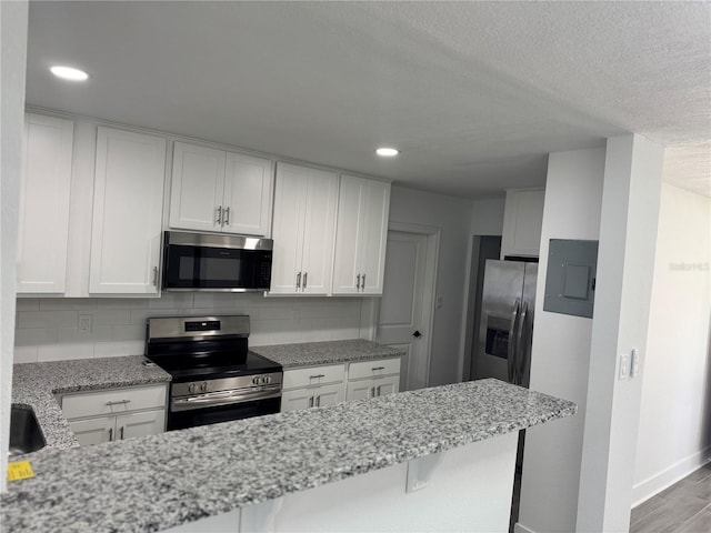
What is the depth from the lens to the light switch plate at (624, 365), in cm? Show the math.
Edge pixels: (624, 354), (623, 380)
Actual size across the line of sight ≈ 13.4 cm
Size in pixels = √((624 - 623)² + (380 - 354)²) = 26 px
Focal length ≈ 490 px
Depth = focal length × actual size / size in pixels = 490 × 13.4 / 26 = 252.5 cm
